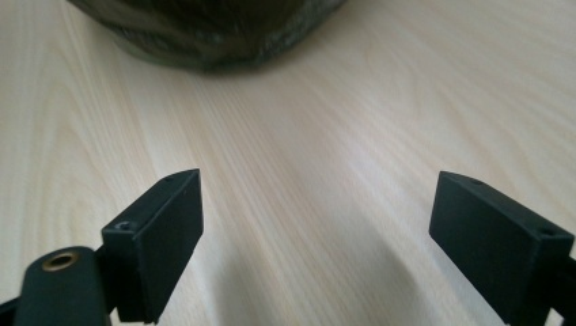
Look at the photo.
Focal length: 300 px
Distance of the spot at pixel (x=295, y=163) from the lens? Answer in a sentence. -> Measured from the camera, the spot at pixel (x=295, y=163) is 14.1 centimetres away.
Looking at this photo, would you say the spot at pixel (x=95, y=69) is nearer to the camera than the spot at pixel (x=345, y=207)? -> nope
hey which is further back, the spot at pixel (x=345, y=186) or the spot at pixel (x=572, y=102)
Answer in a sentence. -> From the camera's viewpoint, the farther of the spot at pixel (x=345, y=186) and the spot at pixel (x=572, y=102) is the spot at pixel (x=572, y=102).
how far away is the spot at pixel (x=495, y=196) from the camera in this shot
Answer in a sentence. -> The distance between the lens and the spot at pixel (x=495, y=196) is 7.5 centimetres.
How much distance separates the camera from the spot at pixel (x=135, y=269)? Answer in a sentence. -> From the lens, the spot at pixel (x=135, y=269) is about 6.1 centimetres away.
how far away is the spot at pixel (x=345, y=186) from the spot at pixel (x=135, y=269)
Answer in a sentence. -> The direct distance between the spot at pixel (x=135, y=269) and the spot at pixel (x=345, y=186) works out to 9.3 centimetres.
